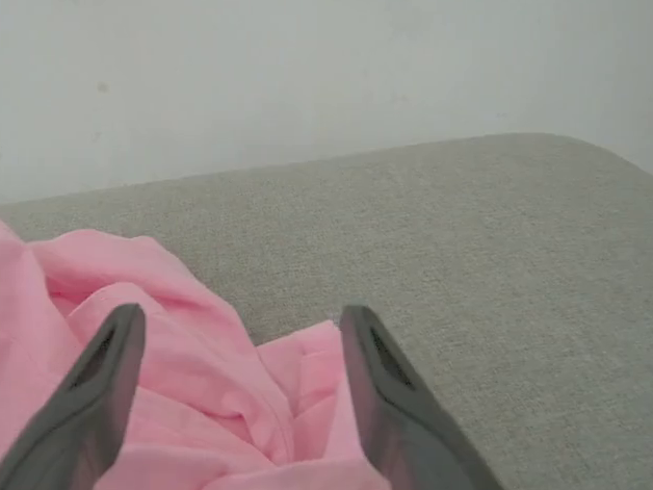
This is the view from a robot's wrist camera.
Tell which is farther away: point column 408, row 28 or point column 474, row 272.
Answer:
point column 408, row 28
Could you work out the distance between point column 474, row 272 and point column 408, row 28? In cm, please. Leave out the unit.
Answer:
32.5
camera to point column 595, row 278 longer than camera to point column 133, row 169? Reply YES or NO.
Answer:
NO
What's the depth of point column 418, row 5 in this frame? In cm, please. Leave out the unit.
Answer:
52.5
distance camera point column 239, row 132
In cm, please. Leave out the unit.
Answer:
55.1
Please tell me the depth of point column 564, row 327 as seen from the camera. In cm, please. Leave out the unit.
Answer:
27.4
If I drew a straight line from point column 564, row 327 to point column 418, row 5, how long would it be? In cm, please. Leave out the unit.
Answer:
37.3
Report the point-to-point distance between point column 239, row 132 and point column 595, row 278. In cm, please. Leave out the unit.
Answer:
36.9
